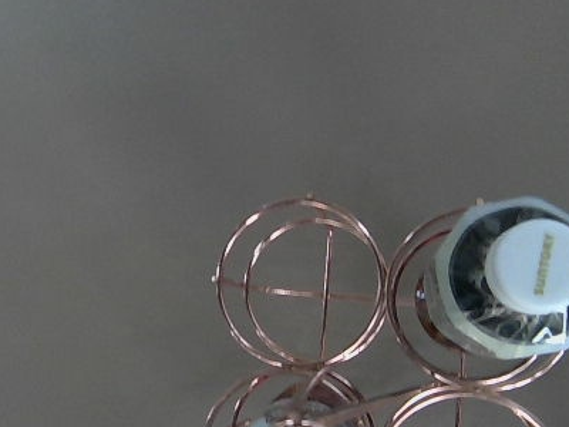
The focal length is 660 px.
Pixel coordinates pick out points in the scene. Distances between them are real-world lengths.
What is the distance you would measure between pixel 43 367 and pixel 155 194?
17.1 cm

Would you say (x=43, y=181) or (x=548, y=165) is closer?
(x=548, y=165)

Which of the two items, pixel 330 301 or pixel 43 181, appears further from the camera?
pixel 43 181

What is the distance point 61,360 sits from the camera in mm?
523

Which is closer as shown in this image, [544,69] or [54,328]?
[544,69]

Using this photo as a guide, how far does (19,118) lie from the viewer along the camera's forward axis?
54.3cm

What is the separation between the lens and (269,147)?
51.4cm

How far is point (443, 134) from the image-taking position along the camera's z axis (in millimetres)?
498

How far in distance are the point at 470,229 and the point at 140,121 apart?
0.331 meters

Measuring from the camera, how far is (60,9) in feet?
1.790

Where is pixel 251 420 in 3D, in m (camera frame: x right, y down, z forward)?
(-0.025, 0.158, 0.498)

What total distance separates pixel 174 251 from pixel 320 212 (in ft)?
0.390

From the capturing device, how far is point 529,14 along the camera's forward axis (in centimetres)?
49.6

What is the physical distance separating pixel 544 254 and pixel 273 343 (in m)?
0.286

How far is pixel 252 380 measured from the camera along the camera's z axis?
19.78 inches

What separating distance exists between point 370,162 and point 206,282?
0.507ft

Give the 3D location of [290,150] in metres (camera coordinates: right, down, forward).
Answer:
(0.005, -0.048, 0.512)

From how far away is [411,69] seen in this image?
0.504 m

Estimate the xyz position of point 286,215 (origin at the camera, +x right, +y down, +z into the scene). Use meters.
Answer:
(0.001, 0.002, 0.510)

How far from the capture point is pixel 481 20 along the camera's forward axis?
1.641 ft

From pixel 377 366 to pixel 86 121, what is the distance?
0.989 ft
